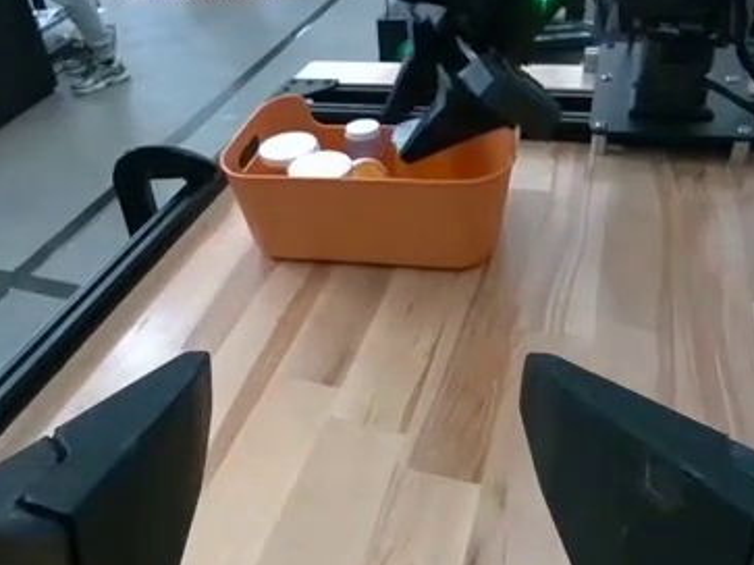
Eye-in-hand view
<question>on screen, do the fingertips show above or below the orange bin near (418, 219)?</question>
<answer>The fingertips appear below the orange bin near (418, 219) in the picture.</answer>
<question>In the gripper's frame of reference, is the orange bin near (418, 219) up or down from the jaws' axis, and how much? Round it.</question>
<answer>Move the gripper 6 centimeters down.</answer>
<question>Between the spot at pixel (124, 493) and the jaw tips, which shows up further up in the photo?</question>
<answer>In the photo, the jaw tips appear further up.</answer>
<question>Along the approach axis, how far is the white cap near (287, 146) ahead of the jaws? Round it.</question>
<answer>I'd say 40 centimeters.</answer>
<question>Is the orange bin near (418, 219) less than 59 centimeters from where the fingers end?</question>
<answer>Yes</answer>
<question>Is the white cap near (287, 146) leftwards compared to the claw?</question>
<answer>Yes</answer>
